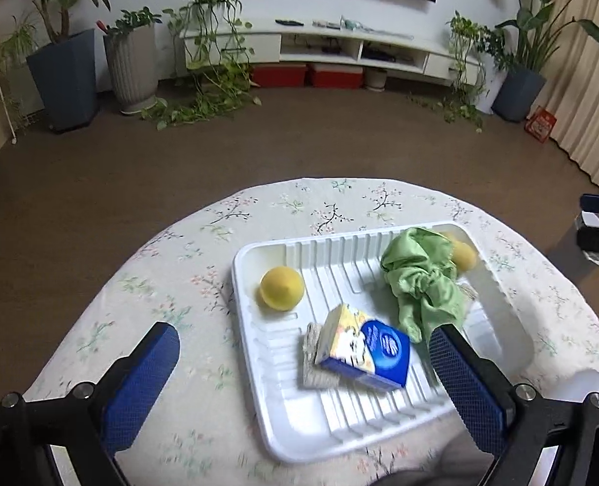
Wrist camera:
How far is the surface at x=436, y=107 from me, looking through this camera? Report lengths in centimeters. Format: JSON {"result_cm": 185.5}
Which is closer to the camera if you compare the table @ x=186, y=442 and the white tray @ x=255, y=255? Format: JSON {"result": "table"}
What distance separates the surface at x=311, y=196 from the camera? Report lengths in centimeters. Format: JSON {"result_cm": 38.5}
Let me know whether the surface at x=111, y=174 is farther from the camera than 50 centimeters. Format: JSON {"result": true}
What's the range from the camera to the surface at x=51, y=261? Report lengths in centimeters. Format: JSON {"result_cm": 79.5}
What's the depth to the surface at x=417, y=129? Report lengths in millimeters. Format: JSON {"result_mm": 1574}
